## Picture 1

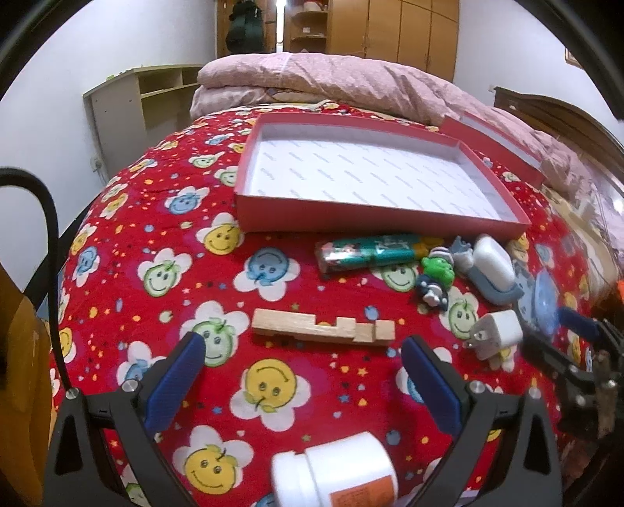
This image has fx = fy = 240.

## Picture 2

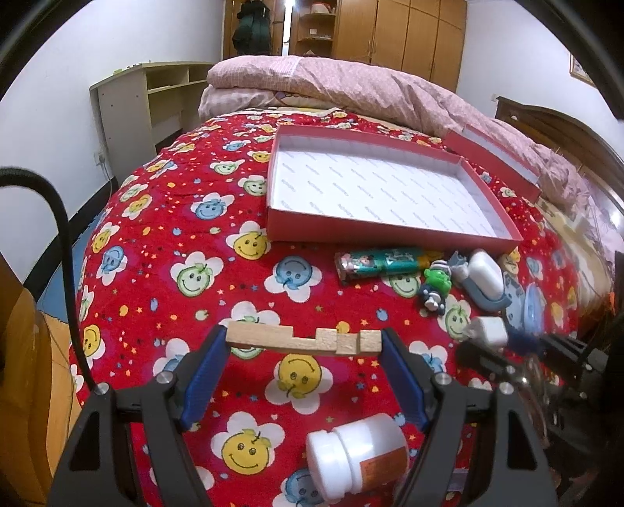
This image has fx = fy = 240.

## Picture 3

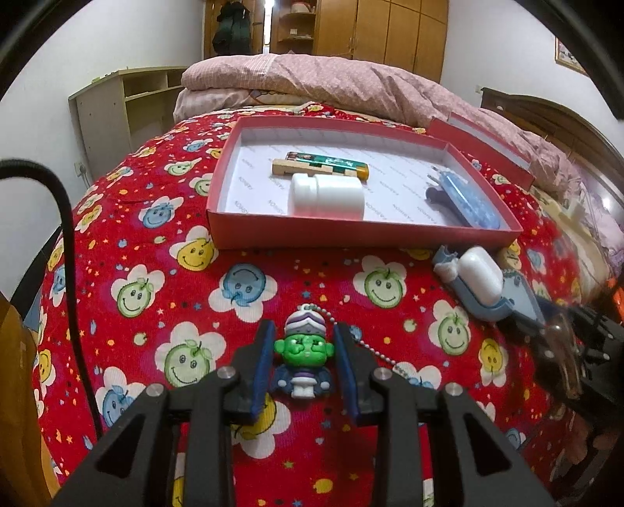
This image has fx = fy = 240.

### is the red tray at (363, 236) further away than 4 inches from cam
Yes

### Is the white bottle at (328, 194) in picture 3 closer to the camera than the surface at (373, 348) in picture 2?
No

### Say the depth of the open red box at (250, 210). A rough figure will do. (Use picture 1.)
6 inches

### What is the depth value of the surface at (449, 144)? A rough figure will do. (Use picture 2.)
18 inches

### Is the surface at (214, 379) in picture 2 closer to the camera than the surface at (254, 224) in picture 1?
Yes

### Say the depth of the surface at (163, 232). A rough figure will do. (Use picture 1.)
6 inches

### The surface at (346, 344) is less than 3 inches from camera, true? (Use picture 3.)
No

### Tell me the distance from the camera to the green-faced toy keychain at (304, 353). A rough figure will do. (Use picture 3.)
4 inches

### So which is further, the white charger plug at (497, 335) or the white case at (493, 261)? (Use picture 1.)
The white case

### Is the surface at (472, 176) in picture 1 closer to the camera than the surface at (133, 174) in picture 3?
No

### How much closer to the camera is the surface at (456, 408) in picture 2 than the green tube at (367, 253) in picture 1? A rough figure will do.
4 inches

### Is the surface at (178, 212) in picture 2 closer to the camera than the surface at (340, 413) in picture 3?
No

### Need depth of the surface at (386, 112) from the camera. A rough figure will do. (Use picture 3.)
25 inches

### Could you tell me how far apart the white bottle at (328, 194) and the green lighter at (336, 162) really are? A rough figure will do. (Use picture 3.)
4 inches

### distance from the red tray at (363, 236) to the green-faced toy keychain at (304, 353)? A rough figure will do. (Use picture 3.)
3 inches

